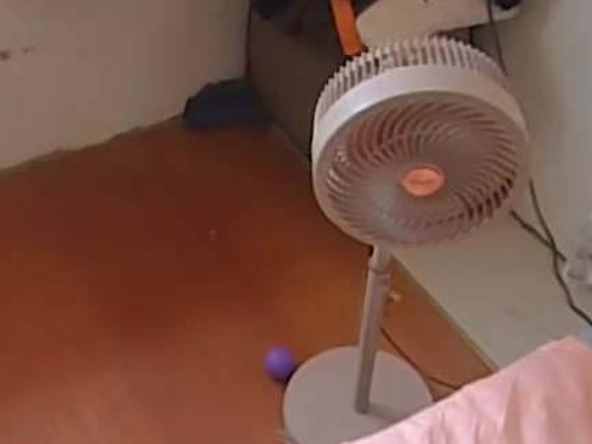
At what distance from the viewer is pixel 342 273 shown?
87.84 inches

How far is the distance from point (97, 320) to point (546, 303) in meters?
1.02

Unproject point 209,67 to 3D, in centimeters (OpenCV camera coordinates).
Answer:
(-25.0, -44.8, 243.6)

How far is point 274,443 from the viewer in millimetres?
1724

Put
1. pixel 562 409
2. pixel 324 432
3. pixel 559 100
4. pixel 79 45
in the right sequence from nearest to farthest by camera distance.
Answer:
pixel 562 409
pixel 324 432
pixel 559 100
pixel 79 45

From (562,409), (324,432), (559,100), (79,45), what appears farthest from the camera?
(79,45)

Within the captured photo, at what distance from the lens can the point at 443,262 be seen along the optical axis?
2.10 metres

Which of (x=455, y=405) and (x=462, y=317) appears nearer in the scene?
(x=455, y=405)

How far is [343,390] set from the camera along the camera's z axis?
1777 millimetres

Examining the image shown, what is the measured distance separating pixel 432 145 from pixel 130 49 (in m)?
1.41

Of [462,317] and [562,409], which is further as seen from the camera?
[462,317]

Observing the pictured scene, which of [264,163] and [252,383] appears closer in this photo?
[252,383]

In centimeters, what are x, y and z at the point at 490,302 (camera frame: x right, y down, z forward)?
(46.8, 19.4, 201.6)

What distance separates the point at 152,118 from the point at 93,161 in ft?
0.70

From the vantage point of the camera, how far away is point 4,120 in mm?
2243

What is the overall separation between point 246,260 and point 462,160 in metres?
1.28

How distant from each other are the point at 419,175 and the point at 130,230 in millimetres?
1398

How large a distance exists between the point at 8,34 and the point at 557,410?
159.8 centimetres

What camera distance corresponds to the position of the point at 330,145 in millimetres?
1102

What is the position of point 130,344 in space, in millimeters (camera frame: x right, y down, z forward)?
(-368, 274, 1856)

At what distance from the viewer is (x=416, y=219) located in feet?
3.90

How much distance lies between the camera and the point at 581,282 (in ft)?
6.76

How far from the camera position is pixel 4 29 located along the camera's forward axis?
2.10 m
